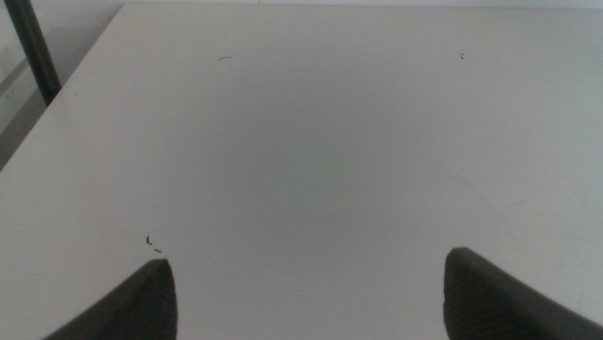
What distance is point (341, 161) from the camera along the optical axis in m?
0.343

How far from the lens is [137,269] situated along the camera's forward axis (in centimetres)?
26.3

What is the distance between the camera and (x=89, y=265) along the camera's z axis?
0.265 m

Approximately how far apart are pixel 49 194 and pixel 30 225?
2.9 centimetres

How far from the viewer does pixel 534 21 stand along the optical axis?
1.840 ft

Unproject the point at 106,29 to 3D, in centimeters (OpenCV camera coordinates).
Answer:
(-23.1, -16.7, 52.8)

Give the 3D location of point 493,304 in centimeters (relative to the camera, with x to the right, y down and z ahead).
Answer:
(4.0, 2.8, 9.3)

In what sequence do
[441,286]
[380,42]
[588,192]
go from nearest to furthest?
[441,286] < [588,192] < [380,42]

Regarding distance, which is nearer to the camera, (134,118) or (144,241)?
(144,241)

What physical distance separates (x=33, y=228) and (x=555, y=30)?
582 millimetres

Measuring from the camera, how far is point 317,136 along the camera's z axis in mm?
368

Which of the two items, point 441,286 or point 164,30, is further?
point 164,30

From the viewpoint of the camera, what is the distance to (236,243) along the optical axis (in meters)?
0.279

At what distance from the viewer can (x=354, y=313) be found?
0.798 feet

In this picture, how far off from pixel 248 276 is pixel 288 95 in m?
0.205

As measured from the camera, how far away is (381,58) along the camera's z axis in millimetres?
478

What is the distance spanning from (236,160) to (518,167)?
216mm

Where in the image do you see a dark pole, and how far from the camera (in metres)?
(31,49), 0.385 metres
